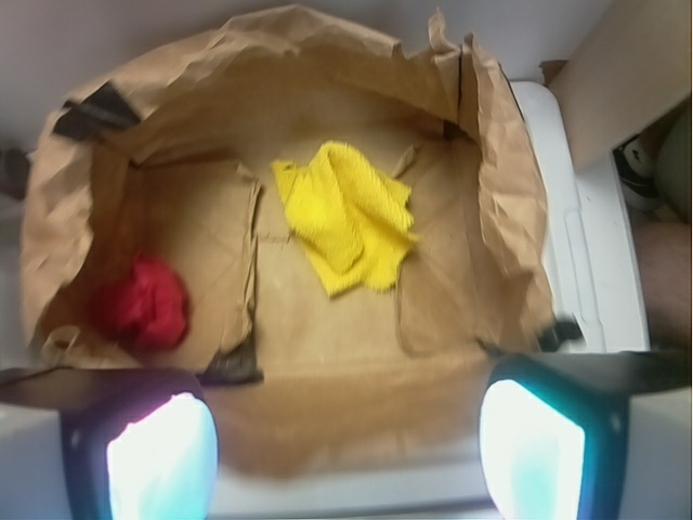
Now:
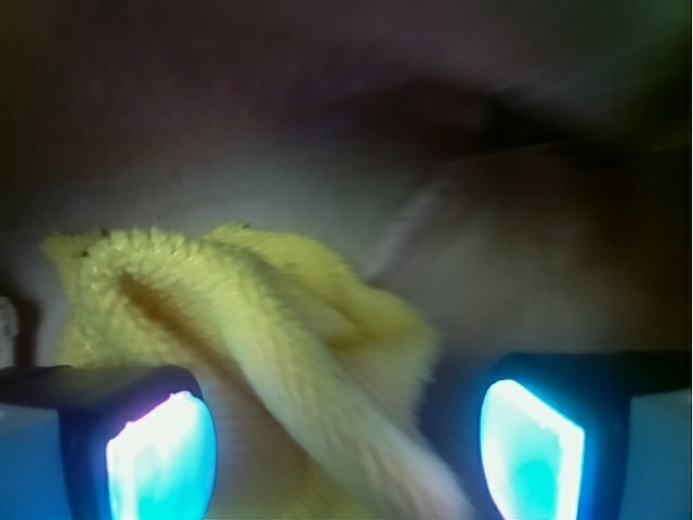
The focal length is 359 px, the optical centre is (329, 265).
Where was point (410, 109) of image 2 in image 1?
[413, 125]
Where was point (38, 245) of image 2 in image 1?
[269, 164]
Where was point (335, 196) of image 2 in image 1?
[382, 155]
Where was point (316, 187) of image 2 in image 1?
[375, 152]
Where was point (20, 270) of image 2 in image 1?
[258, 173]
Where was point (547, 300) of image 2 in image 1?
[464, 199]
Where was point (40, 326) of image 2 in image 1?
[264, 194]
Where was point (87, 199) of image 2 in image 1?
[289, 149]
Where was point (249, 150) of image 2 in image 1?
[352, 136]
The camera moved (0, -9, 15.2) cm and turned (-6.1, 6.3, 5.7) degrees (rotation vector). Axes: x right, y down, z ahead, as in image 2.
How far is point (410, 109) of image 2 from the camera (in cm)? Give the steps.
In image 1: (413, 125)
Lens distortion: small
With the camera's turn undone = (413, 125) rotated by (6.1, -6.3, -5.7) degrees = (359, 76)
Shift in x = 359 - 410 = -51 px
Pixels from centre = 359 - 329 = 30 px
Depth = (focal length · move right - pixels from centre · move ahead) / shift = (359 · 0 - 30 · 15.2) / (-51) = (0 - 456) / (-51) = -456 / (-51) = 8.9 cm
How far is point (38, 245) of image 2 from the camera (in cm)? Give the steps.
In image 1: (269, 164)
Lens distortion: too large to triangulate
Depth by eye ≈ 9.6 cm
